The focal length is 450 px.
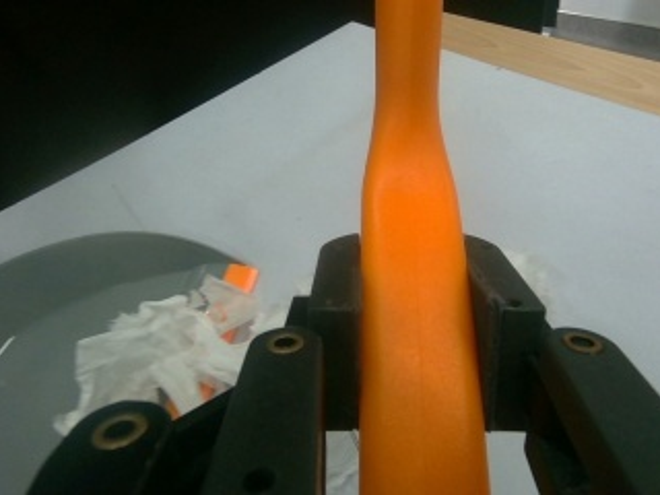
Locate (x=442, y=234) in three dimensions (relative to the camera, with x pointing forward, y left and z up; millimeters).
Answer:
(92, -23, 3)

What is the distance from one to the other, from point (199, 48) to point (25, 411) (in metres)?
0.506

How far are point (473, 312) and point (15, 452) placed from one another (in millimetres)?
248

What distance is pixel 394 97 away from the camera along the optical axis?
10.8 cm

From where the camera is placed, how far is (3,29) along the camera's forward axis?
2.240 ft

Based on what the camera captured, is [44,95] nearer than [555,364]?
No

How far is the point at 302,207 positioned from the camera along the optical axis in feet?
0.983

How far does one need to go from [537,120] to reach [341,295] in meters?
0.280

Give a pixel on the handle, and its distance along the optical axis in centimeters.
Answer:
(415, 310), 8.2 centimeters

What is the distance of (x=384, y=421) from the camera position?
0.073 m

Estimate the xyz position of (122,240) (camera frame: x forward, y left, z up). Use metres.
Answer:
(0.301, 0.133, 0.005)

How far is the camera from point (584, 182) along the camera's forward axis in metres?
0.255

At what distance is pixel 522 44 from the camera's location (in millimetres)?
408

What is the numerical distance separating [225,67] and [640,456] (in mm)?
640

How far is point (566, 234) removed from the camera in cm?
23.5

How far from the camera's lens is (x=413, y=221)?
9.4cm

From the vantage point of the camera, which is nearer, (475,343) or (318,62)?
(475,343)

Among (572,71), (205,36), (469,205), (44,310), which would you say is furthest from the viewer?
(205,36)
